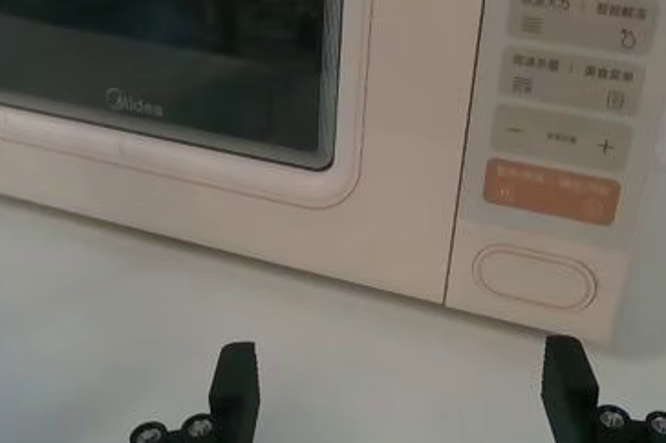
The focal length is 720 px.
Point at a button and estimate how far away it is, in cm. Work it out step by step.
Pixel: (533, 277)
Edge pixels: (474, 267), (595, 289)
Span in the image = √((595 − 474)² + (289 − 267)²) = 123 px
Real span ≈ 5.6 cm
Depth = focal length × real span ÷ span in the image = 720 × 5.6 ÷ 123 = 32.8 cm
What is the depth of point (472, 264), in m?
0.347
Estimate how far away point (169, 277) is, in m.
0.386
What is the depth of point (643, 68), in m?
0.292
